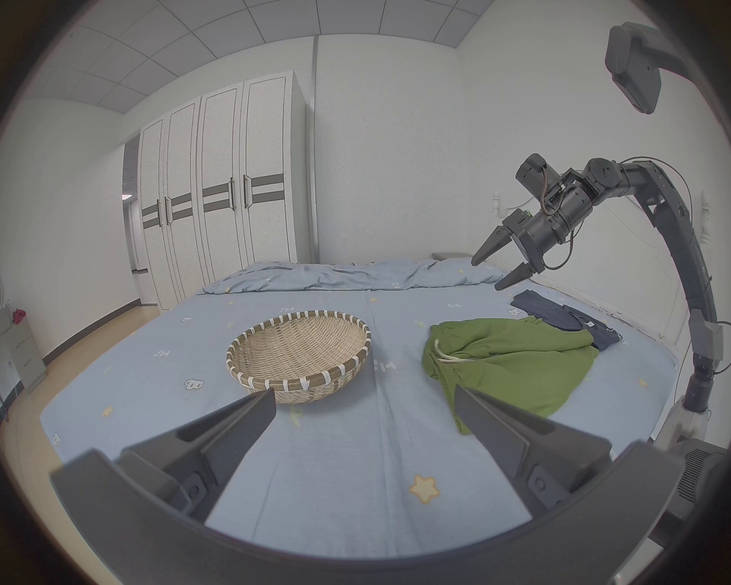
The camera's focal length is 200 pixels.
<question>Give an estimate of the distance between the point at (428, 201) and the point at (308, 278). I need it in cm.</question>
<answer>149.1 cm</answer>
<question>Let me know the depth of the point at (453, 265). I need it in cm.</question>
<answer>103.6 cm</answer>
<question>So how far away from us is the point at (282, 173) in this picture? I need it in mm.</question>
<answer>1164 mm</answer>
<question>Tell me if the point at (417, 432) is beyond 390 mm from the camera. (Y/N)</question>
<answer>N</answer>
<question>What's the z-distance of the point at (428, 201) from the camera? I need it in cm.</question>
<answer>177.8 cm</answer>
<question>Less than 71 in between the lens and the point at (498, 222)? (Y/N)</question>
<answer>Y</answer>
